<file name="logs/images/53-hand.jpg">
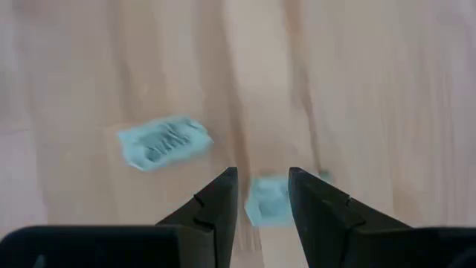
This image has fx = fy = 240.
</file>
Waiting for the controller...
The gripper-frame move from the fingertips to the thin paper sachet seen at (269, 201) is 0.4 inches right, 1.6 inches down and 1.5 inches forward.
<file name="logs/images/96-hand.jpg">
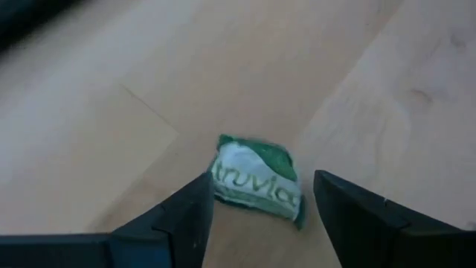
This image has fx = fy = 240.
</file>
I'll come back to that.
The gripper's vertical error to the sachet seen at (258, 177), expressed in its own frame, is 0.2 inches up.
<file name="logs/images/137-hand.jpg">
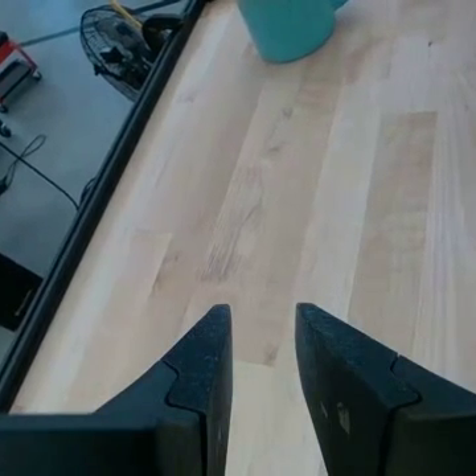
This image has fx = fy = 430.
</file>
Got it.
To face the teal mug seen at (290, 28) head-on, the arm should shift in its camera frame up.
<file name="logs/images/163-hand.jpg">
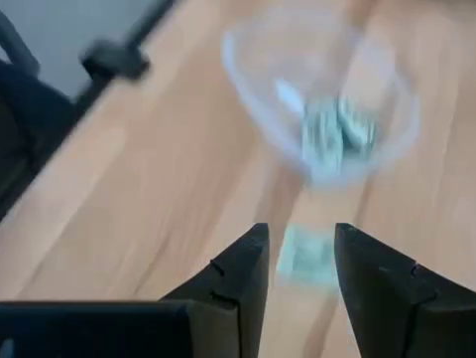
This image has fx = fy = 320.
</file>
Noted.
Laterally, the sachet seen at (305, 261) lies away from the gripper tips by 0.5 inches right.
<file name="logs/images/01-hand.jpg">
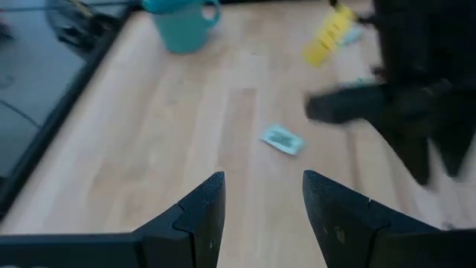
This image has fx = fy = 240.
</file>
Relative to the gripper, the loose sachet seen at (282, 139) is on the right.
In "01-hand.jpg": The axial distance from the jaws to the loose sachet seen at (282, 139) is 9.5 inches.
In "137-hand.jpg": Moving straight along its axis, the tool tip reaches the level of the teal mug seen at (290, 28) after 16.9 inches.
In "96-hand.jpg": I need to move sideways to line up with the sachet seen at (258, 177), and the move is 0.1 inches left.
